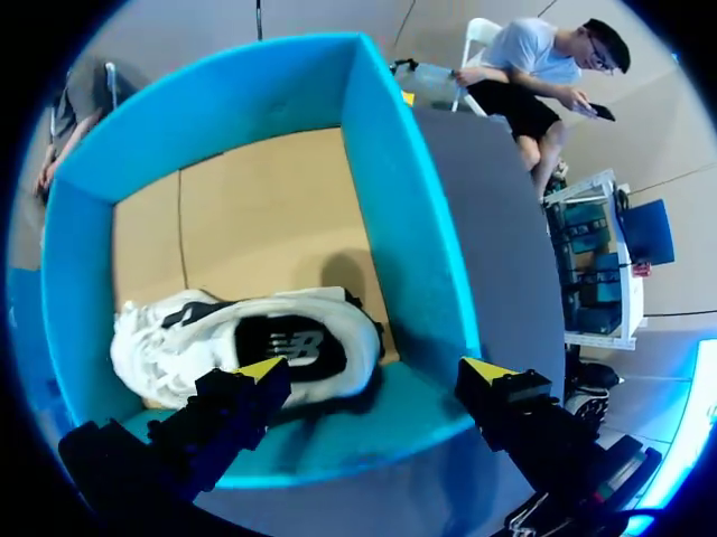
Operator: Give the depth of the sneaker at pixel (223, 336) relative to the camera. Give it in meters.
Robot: 0.115 m
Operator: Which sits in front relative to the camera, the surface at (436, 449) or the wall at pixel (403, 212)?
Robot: the wall at pixel (403, 212)
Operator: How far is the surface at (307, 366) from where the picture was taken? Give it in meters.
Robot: 0.177 m
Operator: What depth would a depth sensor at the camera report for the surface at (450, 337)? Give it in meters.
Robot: 0.128 m
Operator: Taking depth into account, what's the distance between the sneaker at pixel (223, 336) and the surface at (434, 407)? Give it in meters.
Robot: 0.140 m
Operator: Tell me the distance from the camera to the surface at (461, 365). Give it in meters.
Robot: 0.102 m
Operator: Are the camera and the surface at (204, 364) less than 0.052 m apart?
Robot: no
